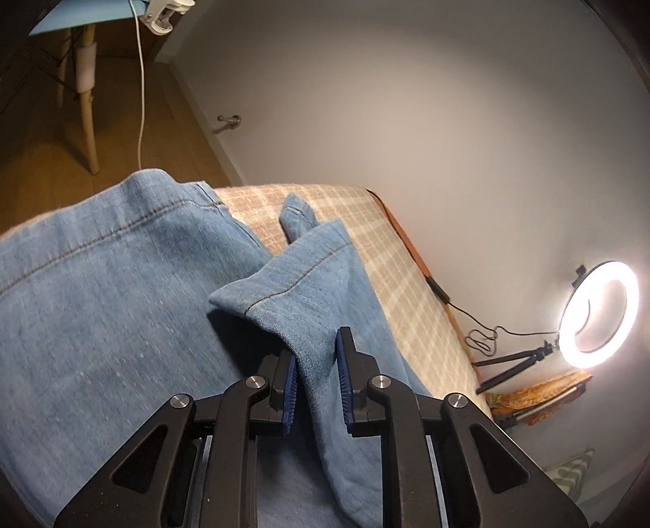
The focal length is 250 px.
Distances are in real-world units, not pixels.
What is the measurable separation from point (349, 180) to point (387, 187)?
8.9cm

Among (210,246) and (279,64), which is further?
(279,64)

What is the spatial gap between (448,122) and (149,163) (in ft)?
2.38

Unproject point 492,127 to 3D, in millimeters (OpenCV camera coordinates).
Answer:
(333, -277, 340)

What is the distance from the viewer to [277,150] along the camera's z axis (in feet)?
1.98

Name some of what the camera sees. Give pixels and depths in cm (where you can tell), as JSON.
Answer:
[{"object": "blue jeans", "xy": [101, 308]}, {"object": "striped pillow", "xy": [569, 471]}, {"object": "blue chair", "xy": [85, 24]}, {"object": "checked bed", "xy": [389, 260], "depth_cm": 35.7}]

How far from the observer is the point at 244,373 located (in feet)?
0.37

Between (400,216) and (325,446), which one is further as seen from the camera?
(400,216)

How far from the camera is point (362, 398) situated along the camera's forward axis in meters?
0.07

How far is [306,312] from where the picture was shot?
11.9 centimetres

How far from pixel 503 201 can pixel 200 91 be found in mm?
1033

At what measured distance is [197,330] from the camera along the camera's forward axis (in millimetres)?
110

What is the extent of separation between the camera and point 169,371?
3.46 inches

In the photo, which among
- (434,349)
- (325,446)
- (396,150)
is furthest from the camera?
(396,150)

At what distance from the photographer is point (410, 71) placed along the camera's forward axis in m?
0.38

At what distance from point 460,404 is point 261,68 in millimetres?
844

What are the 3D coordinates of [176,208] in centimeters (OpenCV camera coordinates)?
(-8.0, -3.4, 11.9)

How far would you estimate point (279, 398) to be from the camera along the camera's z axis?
74mm
